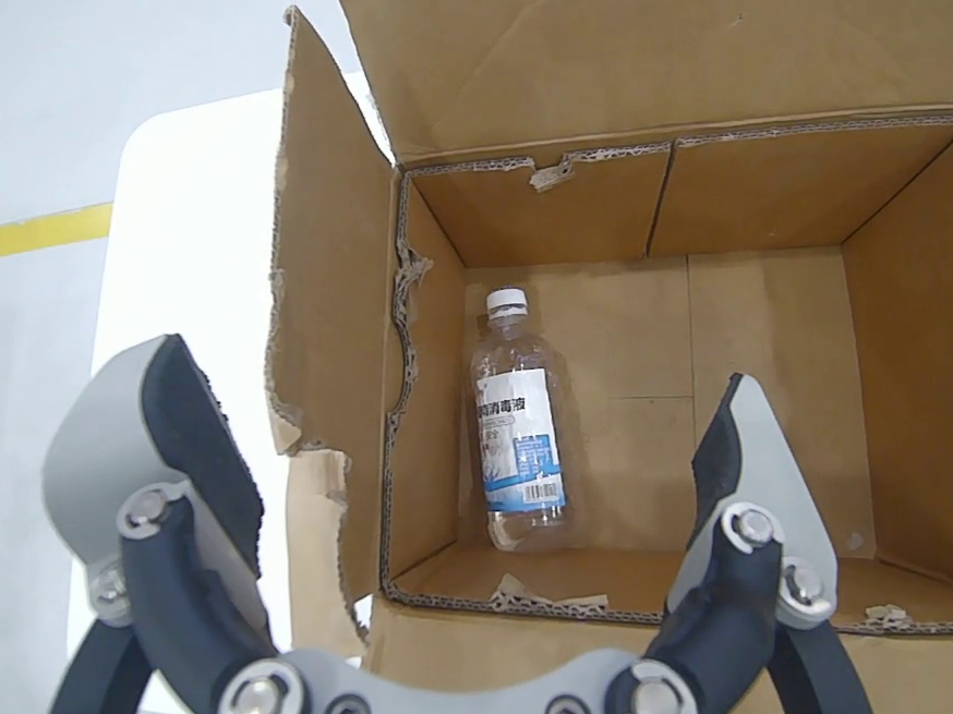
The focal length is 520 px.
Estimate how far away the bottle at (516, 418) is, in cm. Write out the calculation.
Actual size ≈ 5.2 cm
Edge pixels: (479, 422), (555, 415)
Apparent size = √((555 - 479)² + (422 - 415)²) = 76 px
Distance = focal length × actual size / apparent size = 520 × 5.2 / 76 = 35.6 cm
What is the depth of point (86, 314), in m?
1.270
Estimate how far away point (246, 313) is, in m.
0.489
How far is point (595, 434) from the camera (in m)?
0.394
